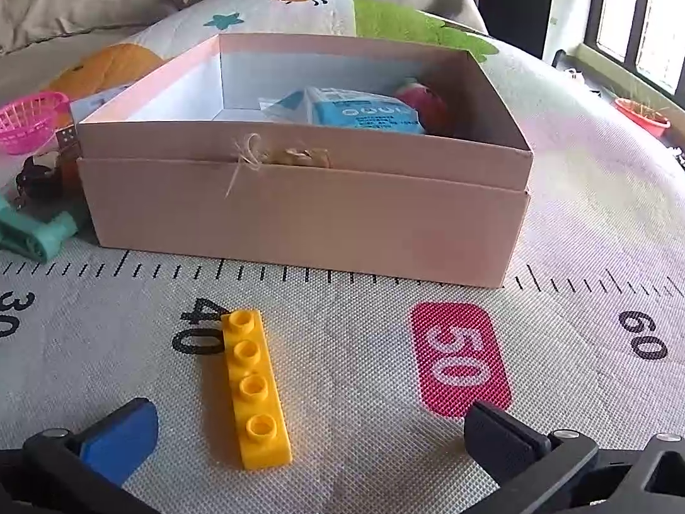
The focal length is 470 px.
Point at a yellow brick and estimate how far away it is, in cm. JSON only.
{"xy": [257, 388], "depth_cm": 15.4}
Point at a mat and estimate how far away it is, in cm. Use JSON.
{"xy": [588, 372], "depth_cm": 16.9}
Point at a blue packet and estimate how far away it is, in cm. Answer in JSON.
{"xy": [355, 110], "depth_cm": 24.6}
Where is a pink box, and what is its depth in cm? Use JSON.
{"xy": [304, 183], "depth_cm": 18.8}
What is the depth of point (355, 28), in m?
0.46
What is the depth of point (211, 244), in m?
0.21
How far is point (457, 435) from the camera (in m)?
0.15
